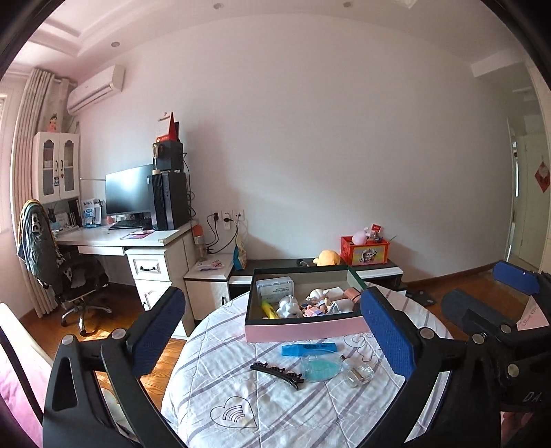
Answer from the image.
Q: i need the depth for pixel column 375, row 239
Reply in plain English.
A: Measured from the camera, pixel column 375, row 239 is 146 centimeters away.
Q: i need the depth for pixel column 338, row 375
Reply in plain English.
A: Measured from the camera, pixel column 338, row 375 is 28 centimeters away.
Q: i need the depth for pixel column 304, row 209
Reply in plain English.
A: Measured from the camera, pixel column 304, row 209 is 154 centimeters away.
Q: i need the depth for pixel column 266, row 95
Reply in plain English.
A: Measured from the camera, pixel column 266, row 95 is 138 centimeters away.
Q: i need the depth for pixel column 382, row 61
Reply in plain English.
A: Measured from the camera, pixel column 382, row 61 is 126 centimeters away.
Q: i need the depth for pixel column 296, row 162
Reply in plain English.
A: Measured from the camera, pixel column 296, row 162 is 148 centimeters away.
